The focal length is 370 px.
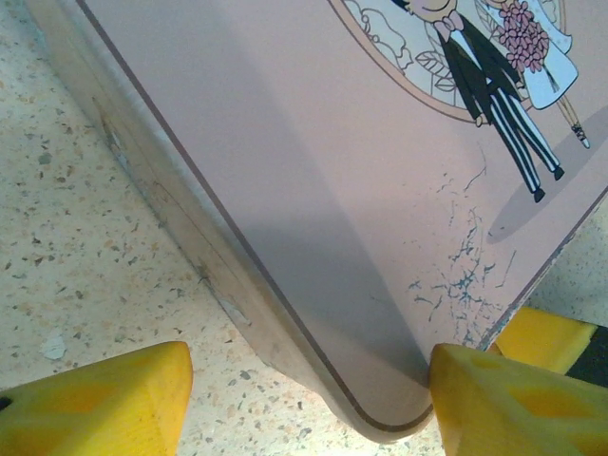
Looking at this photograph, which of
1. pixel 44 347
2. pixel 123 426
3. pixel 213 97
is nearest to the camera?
pixel 123 426

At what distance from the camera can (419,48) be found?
0.364 ft

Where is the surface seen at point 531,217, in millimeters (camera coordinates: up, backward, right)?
(3, -118, 73)

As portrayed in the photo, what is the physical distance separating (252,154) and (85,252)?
0.316 ft

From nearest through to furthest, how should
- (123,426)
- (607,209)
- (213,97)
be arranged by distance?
1. (123,426)
2. (213,97)
3. (607,209)

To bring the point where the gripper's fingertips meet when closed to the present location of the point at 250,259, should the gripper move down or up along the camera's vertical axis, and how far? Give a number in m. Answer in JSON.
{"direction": "up", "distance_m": 0.027}

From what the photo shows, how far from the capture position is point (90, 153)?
0.487ft

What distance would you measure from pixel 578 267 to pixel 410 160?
23.0cm

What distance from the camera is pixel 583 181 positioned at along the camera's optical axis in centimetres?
13.3

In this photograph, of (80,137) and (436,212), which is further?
(80,137)

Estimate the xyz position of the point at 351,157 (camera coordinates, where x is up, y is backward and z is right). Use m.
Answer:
(0.018, -0.095, 0.012)

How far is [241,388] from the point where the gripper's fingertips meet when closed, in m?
0.077

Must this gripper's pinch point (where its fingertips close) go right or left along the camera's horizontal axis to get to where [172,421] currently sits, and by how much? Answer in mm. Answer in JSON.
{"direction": "left", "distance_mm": 31}

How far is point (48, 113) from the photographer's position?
145 millimetres

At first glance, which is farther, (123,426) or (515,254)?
(515,254)

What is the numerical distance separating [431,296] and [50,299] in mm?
133

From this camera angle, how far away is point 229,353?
157 millimetres

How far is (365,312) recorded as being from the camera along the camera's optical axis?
9.0 cm

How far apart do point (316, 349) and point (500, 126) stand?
93mm

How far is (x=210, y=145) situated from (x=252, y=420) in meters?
0.125

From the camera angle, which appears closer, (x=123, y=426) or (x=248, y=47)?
(x=123, y=426)

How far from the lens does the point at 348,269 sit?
0.090 meters

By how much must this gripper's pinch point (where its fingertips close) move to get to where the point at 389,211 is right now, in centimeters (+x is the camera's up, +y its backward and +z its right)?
(3.8, -0.4, 2.1)

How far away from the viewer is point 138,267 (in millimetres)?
149

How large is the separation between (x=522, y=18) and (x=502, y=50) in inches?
0.81

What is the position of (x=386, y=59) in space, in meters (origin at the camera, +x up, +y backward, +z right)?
(0.048, -0.105, 0.023)

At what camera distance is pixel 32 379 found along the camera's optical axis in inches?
5.09
